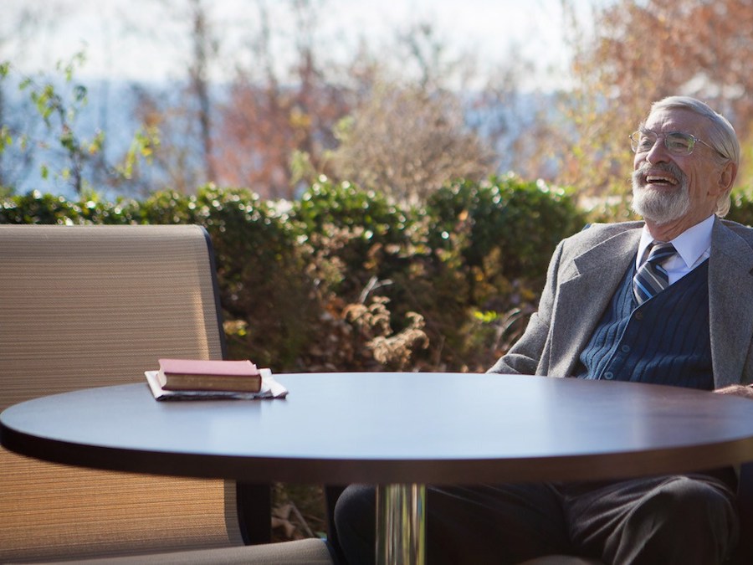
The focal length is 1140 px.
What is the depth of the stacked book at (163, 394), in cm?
209.2
